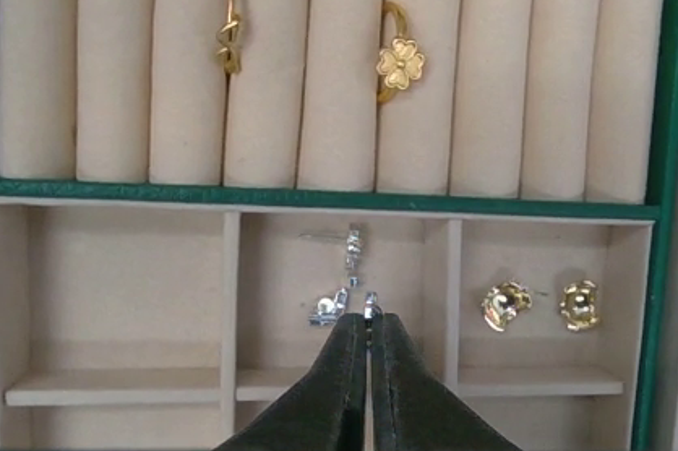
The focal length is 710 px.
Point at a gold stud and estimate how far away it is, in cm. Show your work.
Position in the image: (508, 297)
Edge pixels: (485, 321), (523, 286)
Size in pixels = √((523 − 485)² + (321 − 286)²) = 52 px
Actual size ≈ 1.3 cm
Depth = focal length × actual size / size in pixels = 710 × 1.3 / 52 = 17.8 cm
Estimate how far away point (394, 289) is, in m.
0.170
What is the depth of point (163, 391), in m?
0.151
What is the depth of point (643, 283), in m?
0.165
